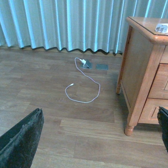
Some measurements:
| Vertical direction from the gripper's centerline to the charger at (165, 28) in wrist view | up |
| lateral move to align with the charger at (165, 28) | right 0.238 m |
| forward reach from the gripper tips to the charger at (165, 28) | 0.374 m |
